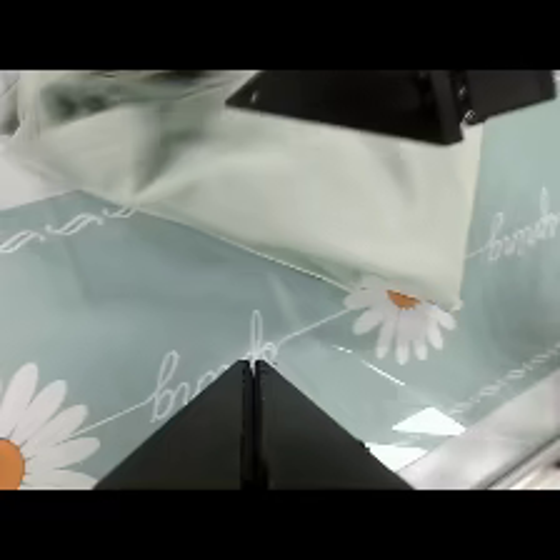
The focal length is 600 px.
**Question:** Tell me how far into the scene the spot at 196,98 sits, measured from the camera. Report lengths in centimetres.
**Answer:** approximately 38.9 cm

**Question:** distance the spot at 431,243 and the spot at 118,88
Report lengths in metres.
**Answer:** approximately 0.263 m

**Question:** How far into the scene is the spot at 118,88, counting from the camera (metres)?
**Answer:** approximately 0.365 m

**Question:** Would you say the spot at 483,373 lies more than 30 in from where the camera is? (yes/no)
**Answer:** no

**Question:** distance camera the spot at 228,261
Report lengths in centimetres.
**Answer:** approximately 39.4 cm

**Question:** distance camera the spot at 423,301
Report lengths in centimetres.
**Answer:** approximately 47.0 cm

